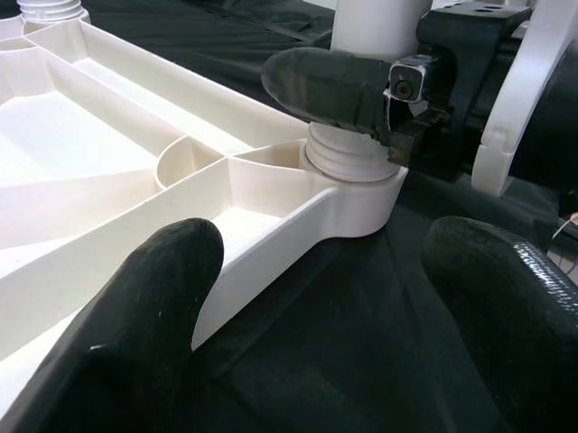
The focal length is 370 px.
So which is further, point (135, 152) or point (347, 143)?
Point (135, 152) is further.
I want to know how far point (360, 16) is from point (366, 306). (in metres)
That's roughly 0.125 m.
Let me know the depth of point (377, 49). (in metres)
Close to 0.136 m.
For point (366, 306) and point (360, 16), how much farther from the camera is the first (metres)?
Depth difference is 0.043 m.
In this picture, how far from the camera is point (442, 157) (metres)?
Around 0.119 m.
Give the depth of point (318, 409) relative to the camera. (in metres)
Maybe 0.140 m.
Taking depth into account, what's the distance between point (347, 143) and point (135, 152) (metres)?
About 0.143 m apart.
